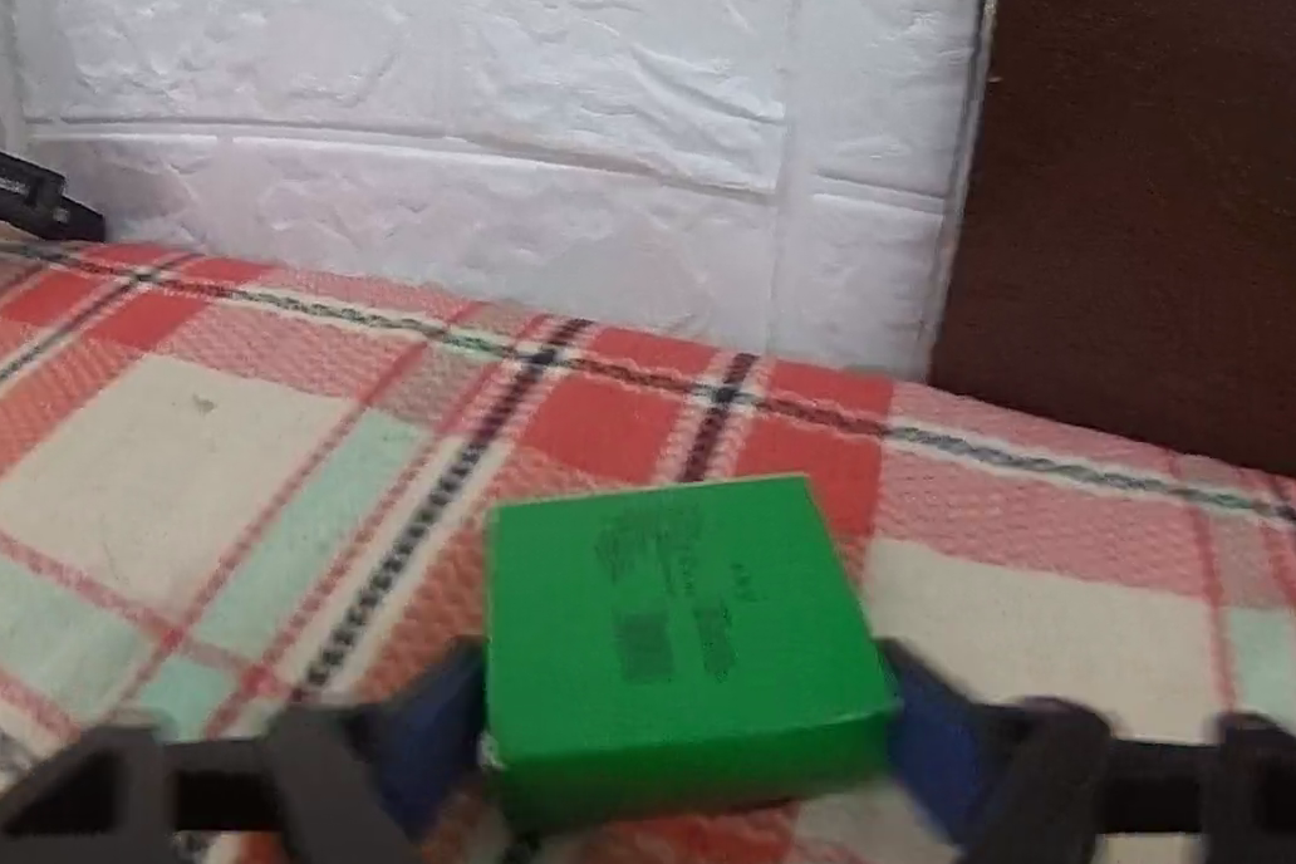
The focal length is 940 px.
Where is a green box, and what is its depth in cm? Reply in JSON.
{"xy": [680, 641], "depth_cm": 13.7}
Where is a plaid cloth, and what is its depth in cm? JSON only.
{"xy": [74, 559], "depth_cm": 16.4}
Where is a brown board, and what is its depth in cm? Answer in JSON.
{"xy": [1280, 82], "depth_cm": 17.5}
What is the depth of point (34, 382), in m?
0.214
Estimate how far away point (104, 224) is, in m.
0.316
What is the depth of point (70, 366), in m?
0.221
